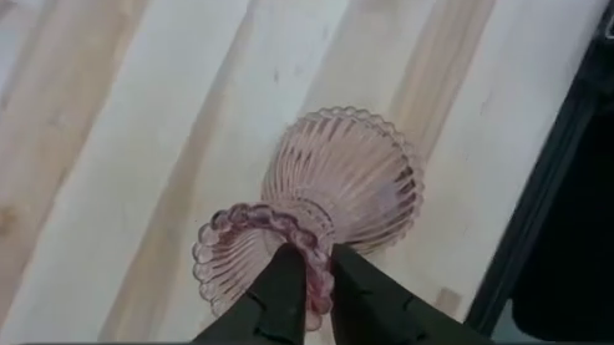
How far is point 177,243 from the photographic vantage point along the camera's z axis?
0.238 m

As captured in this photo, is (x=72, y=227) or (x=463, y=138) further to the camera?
(x=463, y=138)

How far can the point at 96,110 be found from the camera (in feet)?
0.732

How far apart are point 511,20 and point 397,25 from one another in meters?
0.089

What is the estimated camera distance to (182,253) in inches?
9.38

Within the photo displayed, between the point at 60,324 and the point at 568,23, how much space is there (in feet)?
1.293

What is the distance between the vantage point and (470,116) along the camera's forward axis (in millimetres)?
311

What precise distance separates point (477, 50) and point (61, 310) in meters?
0.331

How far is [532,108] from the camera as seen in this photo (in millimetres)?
315

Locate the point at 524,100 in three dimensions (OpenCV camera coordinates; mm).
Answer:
(163, -54, 315)

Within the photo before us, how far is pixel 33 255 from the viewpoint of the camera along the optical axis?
21.0 centimetres

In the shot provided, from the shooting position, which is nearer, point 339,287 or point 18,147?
point 339,287

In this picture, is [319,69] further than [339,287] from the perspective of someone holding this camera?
Yes

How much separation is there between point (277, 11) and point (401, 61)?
3.73 inches

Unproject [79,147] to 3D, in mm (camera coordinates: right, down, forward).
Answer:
(-129, -14, 219)

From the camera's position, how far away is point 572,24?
0.311 metres

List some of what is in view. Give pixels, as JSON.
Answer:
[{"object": "pink glass holder", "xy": [313, 223]}]

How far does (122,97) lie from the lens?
0.228 metres
